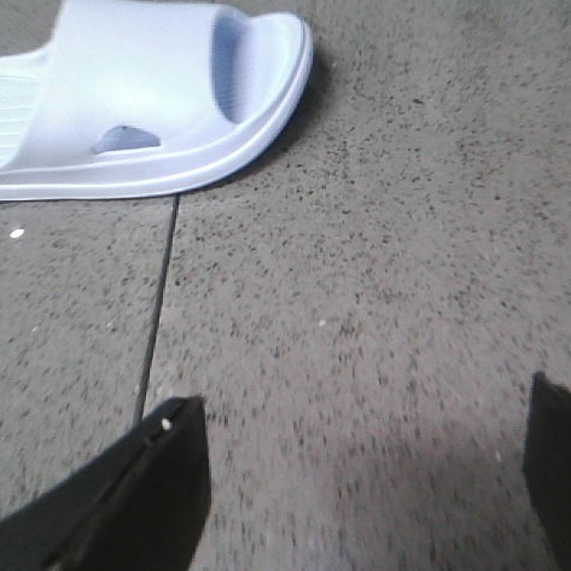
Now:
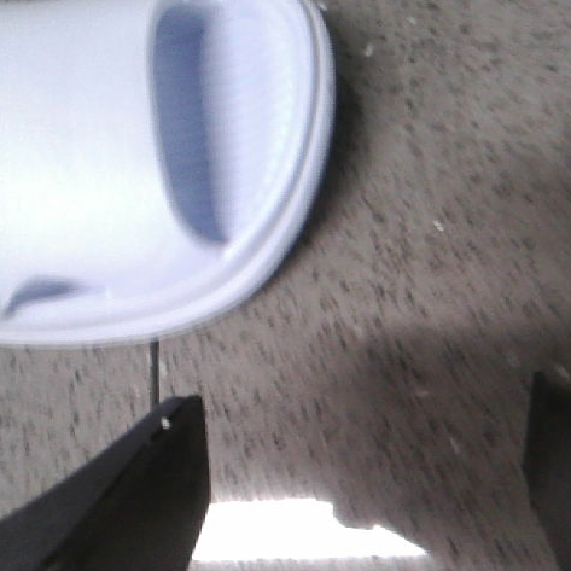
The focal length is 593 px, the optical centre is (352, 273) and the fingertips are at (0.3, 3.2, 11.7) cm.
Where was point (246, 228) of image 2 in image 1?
[253, 113]
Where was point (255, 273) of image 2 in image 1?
[252, 144]
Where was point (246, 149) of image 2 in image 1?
[257, 80]
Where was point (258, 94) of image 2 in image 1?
[267, 57]
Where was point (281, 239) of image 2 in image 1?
[272, 126]
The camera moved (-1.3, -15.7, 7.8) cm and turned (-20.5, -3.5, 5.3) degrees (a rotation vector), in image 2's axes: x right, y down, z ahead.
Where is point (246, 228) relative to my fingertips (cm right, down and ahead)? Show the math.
In image 1: (253, 113)
Lens distortion: small
Corrected for the turn = (253, 113) rotated by (20.5, 3.5, -5.3) degrees = (248, -137)
Parallax in y = -137 − 228 = -365 px
Pixels from centre = -137 − 273 = -410 px
Depth = (focal length × move down − pixels from centre × move ahead) / parallax = (593 × (-15.7) − (-410) × 7.8) / (-365) = (-9310.1 − (-3198)) / (-365) = -6112.1 / (-365) = 16.7 cm
Right of the camera = (x − centre x) × depth / focal length = (246 − 352) × 16.7 / 593 = -3.0 cm
Down from the camera = (y − centre y) × depth / focal length = (228 − 273) × 16.7 / 593 = -1.3 cm
From the fingertips = (right, down, depth) − fingertips = (-3.0, -1.3, 16.7) − (0.3, 3.2, 11.7) = (-3.3, -4.5, 5.0) cm
Between the fingers? no
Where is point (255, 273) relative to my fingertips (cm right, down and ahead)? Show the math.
In image 1: (252, 144)
Lens distortion: small
Corrected for the turn = (252, 144) rotated by (20.5, 3.5, -5.3) degrees = (253, -95)
Parallax in y = -95 − 273 = -368 px
Pixels from centre = -95 − 273 = -368 px
Depth = (focal length × move down − pixels from centre × move ahead) / parallax = (593 × (-15.7) − (-368) × 7.8) / (-368) = (-9310.1 − (-2870.4)) / (-368) = -6439.7 / (-368) = 17.5 cm
Right of the camera = (x − centre x) × depth / focal length = (255 − 352) × 17.5 / 593 = -2.9 cm
Down from the camera = (y − centre y) × depth / focal length = (273 − 273) × 17.5 / 593 = 0.0 cm
From the fingertips = (right, down, depth) − fingertips = (-2.9, 0.0, 17.5) − (0.3, 3.2, 11.7) = (-3.2, -3.2, 5.8) cm
Between the fingers? no
